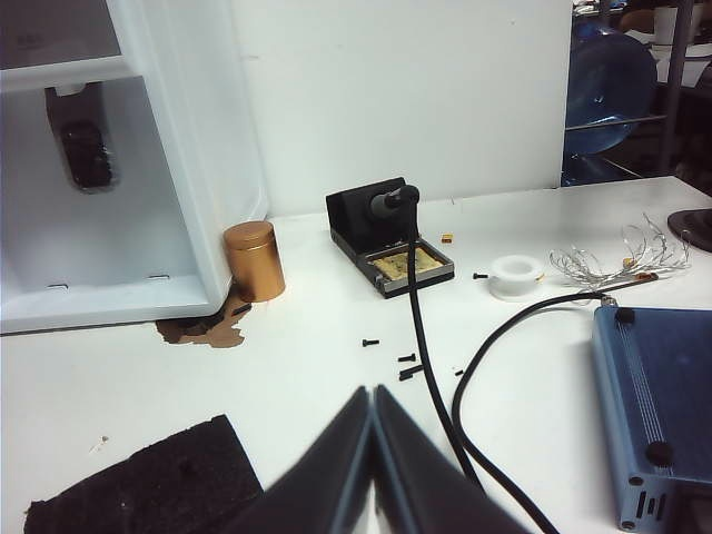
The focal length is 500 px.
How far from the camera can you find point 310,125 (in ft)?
2.07

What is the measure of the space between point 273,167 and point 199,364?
1.102ft

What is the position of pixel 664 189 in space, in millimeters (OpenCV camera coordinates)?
(353, -89, 594)

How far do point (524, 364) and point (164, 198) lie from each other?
32.6 centimetres

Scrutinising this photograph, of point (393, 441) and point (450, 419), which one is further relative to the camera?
point (450, 419)

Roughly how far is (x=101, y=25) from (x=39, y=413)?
27.1 cm

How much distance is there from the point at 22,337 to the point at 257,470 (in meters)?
0.28

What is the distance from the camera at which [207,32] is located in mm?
482

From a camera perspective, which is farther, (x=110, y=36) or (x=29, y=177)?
(x=29, y=177)

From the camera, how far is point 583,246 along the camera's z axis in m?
0.49

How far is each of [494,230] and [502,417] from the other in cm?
27.5

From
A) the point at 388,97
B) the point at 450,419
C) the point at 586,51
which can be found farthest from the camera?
the point at 586,51

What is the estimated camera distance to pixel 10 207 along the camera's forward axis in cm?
45.1

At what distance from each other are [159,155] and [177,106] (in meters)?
0.05

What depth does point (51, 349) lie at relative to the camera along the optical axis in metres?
0.42

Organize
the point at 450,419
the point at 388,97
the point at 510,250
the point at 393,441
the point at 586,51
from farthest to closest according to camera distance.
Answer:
1. the point at 586,51
2. the point at 388,97
3. the point at 510,250
4. the point at 450,419
5. the point at 393,441

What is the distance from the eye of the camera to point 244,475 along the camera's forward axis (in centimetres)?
26.7

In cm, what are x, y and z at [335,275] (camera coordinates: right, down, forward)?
(-2.6, 1.0, 49.1)

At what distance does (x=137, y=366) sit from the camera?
390 millimetres

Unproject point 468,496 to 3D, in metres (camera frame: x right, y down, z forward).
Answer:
(0.013, 0.028, 0.061)

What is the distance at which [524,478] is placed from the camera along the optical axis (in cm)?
27.5

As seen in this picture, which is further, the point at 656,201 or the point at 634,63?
the point at 634,63

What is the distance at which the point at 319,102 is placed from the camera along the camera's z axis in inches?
24.33
